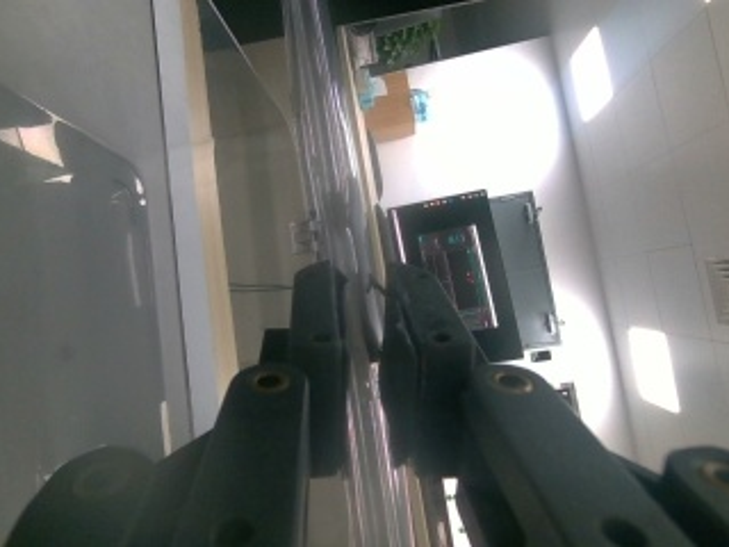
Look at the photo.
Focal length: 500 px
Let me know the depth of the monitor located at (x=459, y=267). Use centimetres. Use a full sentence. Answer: From the viewpoint of this photo, the monitor located at (x=459, y=267) is 175.5 centimetres away.
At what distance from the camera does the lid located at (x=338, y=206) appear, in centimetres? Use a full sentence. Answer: The estimated depth of the lid located at (x=338, y=206) from the camera is 10.4 centimetres.
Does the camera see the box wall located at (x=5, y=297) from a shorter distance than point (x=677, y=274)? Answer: Yes
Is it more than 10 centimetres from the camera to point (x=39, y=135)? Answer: Yes
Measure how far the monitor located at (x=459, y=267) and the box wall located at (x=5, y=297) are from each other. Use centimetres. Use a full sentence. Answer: Measured in 3D, the distance from the monitor located at (x=459, y=267) to the box wall located at (x=5, y=297) is 164.4 centimetres.
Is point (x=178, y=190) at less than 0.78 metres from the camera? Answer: Yes
